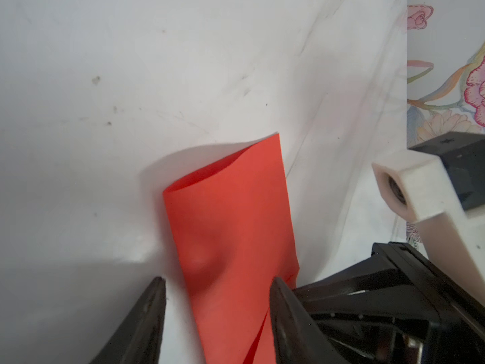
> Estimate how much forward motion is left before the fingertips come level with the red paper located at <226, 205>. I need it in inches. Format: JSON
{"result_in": 1.2}
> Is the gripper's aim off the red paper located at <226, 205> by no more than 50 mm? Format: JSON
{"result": true}
